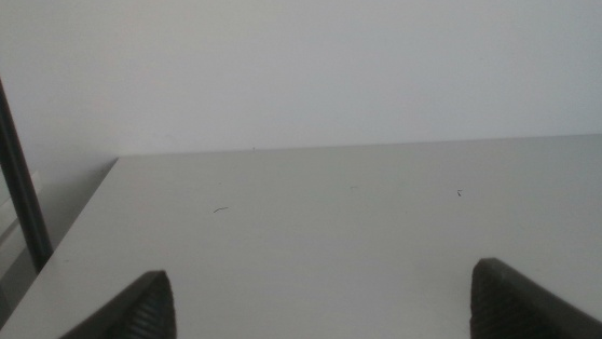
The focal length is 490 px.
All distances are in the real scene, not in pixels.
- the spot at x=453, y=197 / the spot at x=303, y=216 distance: 16 centimetres.
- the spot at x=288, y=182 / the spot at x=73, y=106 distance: 29 centimetres.
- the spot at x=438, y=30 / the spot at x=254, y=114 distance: 25 centimetres.
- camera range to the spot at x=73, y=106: 62 centimetres.
